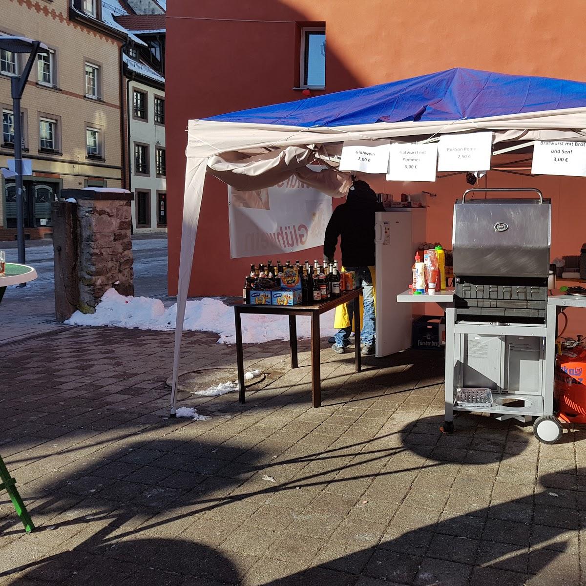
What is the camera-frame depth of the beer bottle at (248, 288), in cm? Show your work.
Edges: (248, 277), (246, 303)
True span across the view ≈ 22.5 cm
Apparent span = √((248 − 246)² + (303 − 277)²) = 26 px
Focal length ≈ 670 px
Depth = focal length × true span / apparent span = 670 × 22.5 / 26 = 579.8 cm
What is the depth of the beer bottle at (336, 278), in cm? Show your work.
Edges: (335, 263), (335, 297)
True span across the view ≈ 30.1 cm
Apparent span = 297 − 263 = 34 px
Depth = focal length × true span / apparent span = 670 × 30.1 / 34 = 593.1 cm
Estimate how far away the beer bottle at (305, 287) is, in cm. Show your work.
Edges: (304, 265), (306, 303)
True span across the view ≈ 32.4 cm
Apparent span = √((306 − 304)² + (303 − 265)²) = 38 px
Depth = focal length × true span / apparent span = 670 × 32.4 / 38 = 571.3 cm
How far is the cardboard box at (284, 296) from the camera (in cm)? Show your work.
Edges: (271, 298), (301, 297)
True span across the view ≈ 24.6 cm
Apparent span = √((301 − 271)² + (298 − 297)²) = 30 px
Depth = focal length × true span / apparent span = 670 × 24.6 / 30 = 549.4 cm
